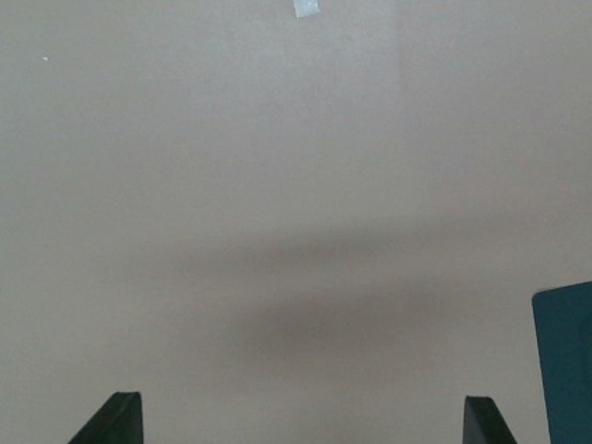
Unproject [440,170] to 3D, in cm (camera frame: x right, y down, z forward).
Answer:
(15.9, -5.6, 58.5)

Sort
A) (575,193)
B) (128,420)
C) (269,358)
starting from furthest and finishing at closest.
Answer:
(269,358) > (575,193) > (128,420)

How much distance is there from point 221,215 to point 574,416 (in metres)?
0.479

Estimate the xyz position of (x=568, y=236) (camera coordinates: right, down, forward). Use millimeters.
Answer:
(307, 17, 590)

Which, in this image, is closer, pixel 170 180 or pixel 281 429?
pixel 170 180

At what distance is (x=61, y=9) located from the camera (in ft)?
1.892

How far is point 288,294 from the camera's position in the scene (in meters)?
0.625

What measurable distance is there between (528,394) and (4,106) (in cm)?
67.3

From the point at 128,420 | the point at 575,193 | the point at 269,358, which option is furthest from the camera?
the point at 269,358

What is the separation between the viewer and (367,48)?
563 millimetres

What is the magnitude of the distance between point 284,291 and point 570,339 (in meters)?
0.335

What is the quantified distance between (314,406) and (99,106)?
16.46 inches

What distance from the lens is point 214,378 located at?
2.142 feet

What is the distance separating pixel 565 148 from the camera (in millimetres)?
570

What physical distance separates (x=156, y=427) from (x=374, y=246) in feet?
1.115

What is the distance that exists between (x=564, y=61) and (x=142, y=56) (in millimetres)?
447

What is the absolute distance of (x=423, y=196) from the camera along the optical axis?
59.2 cm

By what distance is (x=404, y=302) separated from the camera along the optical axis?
2.029 ft

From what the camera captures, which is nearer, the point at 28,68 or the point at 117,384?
the point at 28,68

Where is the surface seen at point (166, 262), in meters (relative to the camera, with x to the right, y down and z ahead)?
(-0.144, 0.044, 0.626)

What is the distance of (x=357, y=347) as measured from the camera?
633 mm

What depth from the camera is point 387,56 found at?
563 millimetres

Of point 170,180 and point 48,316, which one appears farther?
point 48,316
